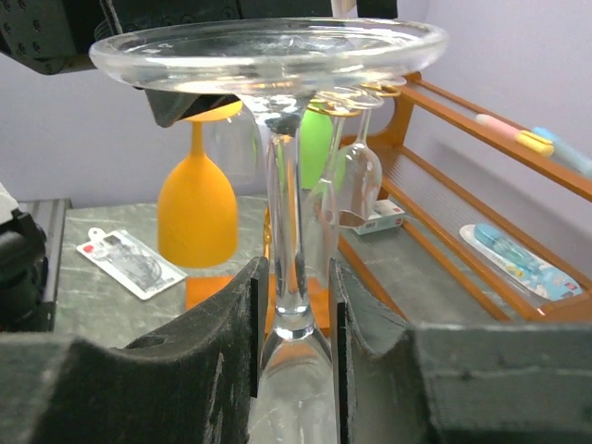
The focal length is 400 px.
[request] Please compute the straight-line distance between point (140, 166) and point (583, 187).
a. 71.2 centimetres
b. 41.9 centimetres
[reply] a
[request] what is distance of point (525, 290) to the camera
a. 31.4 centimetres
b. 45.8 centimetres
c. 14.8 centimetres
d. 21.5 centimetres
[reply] b
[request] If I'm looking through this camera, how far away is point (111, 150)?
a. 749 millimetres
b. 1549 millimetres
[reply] a
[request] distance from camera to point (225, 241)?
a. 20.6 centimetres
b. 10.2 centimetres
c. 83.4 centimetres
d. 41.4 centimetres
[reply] d
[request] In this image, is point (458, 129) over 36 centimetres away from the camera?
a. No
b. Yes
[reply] b
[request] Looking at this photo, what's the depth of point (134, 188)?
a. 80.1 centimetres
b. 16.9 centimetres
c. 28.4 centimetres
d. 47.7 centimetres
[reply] a
